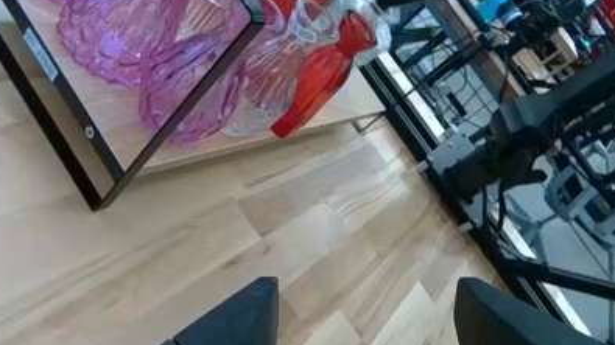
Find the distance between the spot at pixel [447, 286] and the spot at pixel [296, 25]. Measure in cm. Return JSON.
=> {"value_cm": 38.6}
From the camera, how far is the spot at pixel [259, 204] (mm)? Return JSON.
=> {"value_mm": 446}
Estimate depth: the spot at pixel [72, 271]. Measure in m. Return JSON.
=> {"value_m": 0.299}
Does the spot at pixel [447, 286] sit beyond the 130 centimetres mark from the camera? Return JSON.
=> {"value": false}
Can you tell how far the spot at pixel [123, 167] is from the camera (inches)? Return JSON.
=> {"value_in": 12.2}
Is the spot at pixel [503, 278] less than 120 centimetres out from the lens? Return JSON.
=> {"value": true}
